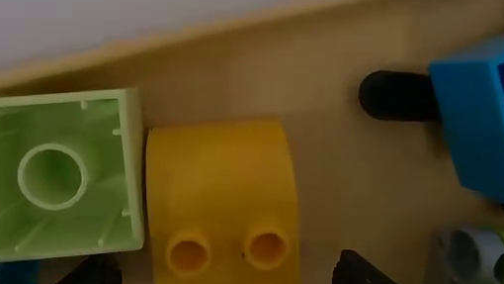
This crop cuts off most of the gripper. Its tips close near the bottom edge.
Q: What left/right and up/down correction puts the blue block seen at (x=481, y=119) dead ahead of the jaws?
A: Right 5.4 cm, up 4.0 cm.
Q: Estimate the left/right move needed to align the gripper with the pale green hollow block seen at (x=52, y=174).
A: Left 3.6 cm.
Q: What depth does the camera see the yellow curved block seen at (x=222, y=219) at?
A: Approximately 8.3 cm.
